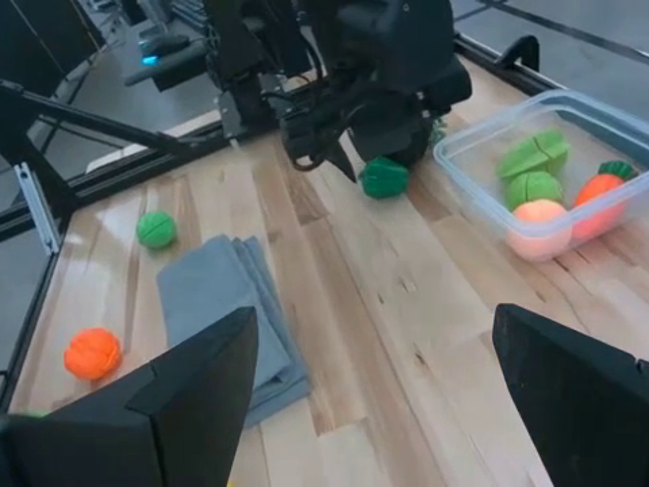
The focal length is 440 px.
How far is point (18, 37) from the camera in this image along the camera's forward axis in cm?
392.0

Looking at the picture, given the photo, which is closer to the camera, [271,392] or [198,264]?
[271,392]

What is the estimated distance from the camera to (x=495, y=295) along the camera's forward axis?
39.1 cm

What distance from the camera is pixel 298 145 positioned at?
0.409m

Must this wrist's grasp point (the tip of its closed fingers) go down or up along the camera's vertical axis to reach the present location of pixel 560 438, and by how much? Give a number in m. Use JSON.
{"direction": "down", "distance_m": 0.017}

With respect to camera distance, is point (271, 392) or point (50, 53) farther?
point (50, 53)

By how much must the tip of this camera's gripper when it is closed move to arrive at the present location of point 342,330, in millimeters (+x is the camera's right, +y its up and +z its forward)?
(4, -63, 306)

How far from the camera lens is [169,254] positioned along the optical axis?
58.8 centimetres

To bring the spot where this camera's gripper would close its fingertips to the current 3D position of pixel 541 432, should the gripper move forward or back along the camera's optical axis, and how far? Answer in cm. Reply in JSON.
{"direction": "back", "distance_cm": 2.3}

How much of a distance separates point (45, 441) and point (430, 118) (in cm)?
43.6

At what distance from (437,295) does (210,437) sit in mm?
357

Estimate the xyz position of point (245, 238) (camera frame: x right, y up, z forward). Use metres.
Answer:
(-0.101, 0.006, 0.564)

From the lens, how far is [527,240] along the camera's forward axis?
36.4cm

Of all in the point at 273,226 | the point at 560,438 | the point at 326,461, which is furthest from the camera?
the point at 273,226

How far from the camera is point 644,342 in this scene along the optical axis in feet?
1.055

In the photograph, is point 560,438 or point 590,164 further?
point 590,164

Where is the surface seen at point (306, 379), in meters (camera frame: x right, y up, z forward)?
(-0.016, -0.118, 0.381)

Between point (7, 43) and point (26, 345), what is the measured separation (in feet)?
14.437

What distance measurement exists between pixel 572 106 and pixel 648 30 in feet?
8.153

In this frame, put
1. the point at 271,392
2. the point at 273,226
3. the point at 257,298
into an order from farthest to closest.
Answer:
the point at 273,226 → the point at 257,298 → the point at 271,392

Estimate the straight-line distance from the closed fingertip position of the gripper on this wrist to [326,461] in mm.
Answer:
269

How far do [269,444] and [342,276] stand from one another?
179 millimetres

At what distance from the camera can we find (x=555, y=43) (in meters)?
2.429

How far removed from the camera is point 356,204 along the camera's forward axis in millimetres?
543

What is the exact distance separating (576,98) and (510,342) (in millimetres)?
462

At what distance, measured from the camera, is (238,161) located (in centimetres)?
71.5

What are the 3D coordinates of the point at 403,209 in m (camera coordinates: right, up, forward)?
(0.093, 0.040, 0.512)
